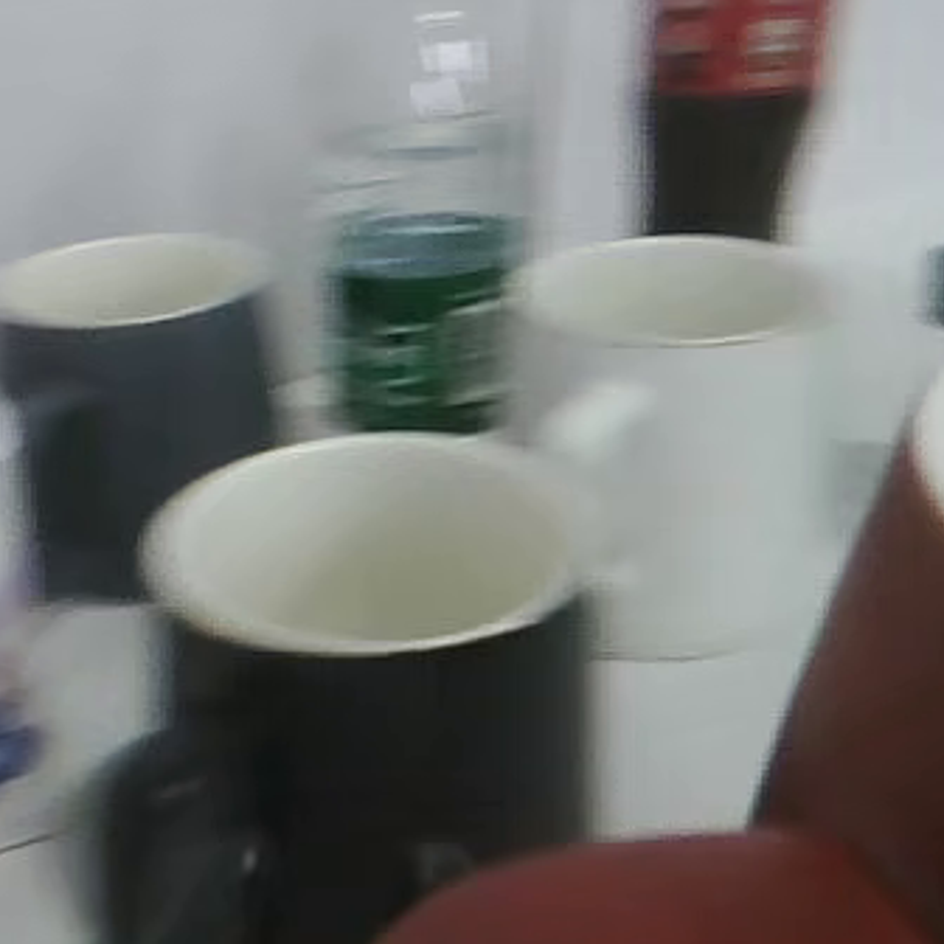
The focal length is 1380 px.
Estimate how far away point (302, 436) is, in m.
0.492
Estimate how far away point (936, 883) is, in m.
0.069
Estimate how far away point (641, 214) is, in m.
0.455
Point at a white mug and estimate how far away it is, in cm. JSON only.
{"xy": [675, 349], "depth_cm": 32.4}
